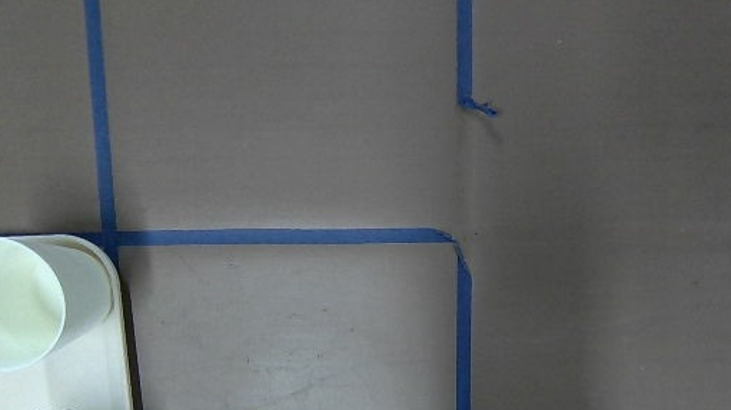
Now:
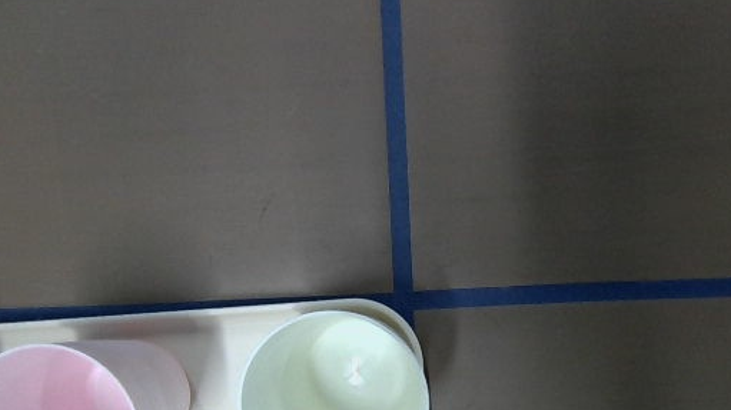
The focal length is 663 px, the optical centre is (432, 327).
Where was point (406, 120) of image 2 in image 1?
[107, 96]
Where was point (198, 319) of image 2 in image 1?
out of view
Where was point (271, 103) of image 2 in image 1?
[0, 79]
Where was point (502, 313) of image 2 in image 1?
[186, 250]
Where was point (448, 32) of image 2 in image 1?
[137, 28]
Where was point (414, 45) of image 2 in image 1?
[110, 37]
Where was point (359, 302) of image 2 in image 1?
[70, 237]
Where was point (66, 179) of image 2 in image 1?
out of view
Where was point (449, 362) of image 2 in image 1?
[148, 288]
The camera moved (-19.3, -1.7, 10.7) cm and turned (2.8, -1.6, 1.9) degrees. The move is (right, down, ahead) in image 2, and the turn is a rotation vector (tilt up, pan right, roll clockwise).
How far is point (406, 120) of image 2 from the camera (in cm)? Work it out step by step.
In image 1: (107, 96)
Lens distortion: small
Corrected for the turn = (107, 96) rotated by (-2.8, 1.6, -1.9) degrees = (128, 145)
Parallax in x = 128 - 406 = -278 px
Pixels from centre = 128 - 432 = -304 px
Depth = (focal length × move right - pixels from centre × move ahead) / parallax = (663 × (-19.3) - (-304) × 10.7) / (-278) = (-12795.9 - (-3252.8)) / (-278) = -9543.1 / (-278) = 34.3 cm
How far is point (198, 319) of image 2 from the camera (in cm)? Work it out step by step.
In image 1: out of view, so can't triangulate
Depth by eye ≈ 34.8 cm
